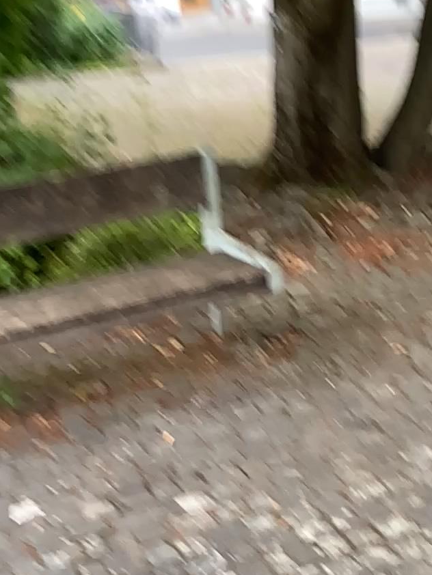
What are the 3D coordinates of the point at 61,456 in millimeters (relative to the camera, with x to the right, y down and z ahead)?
(-480, 525, 3385)

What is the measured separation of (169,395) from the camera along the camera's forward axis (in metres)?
3.80

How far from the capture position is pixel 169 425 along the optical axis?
3538mm

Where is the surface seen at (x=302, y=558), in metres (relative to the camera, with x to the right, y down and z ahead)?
(0.21, 0.67, 2.67)

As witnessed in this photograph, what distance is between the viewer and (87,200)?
13.2 ft

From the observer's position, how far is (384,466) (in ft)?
10.2

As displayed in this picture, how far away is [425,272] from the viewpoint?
4917 millimetres

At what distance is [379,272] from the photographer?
4963mm

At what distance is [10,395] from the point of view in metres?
3.91

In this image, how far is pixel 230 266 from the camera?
12.9 ft

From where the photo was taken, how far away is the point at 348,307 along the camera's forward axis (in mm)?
4495
